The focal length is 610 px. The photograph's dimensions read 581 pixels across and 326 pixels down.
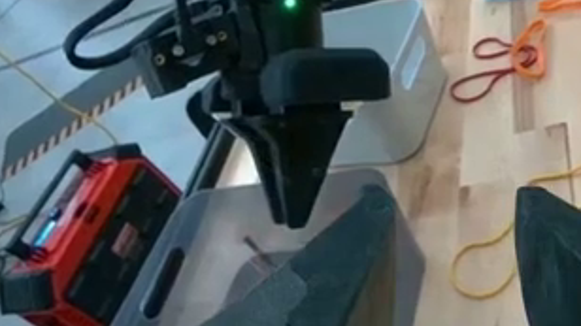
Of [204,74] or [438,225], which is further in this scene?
[438,225]

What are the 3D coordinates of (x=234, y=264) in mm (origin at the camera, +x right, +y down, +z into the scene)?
(-44, 85, 546)

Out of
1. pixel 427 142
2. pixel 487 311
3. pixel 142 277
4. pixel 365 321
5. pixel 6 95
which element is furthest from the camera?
pixel 6 95

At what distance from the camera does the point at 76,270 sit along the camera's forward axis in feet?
5.702

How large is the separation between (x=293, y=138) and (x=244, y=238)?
19.9 cm

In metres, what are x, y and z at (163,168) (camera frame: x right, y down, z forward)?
(-0.493, 0.016, 2.588)

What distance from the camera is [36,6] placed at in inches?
214.60

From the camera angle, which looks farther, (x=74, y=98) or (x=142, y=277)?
(x=74, y=98)

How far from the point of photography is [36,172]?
3.208 m

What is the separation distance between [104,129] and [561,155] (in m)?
2.930

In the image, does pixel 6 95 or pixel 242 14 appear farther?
pixel 6 95

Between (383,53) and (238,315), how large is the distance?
0.555m

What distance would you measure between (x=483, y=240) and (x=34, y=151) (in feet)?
10.784

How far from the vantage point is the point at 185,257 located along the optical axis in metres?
0.514

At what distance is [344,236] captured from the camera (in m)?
0.085

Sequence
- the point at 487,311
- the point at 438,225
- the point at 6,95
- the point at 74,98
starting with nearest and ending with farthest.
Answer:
the point at 487,311 < the point at 438,225 < the point at 74,98 < the point at 6,95

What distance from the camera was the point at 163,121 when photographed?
9.394ft

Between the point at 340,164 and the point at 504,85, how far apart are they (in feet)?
0.535

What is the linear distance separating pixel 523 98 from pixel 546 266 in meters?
0.443

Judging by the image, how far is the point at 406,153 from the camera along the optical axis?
51.9 cm

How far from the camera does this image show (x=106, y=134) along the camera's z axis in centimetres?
308.7

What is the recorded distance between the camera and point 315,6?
0.370 m

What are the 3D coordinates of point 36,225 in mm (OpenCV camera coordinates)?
(-676, 163, 1831)
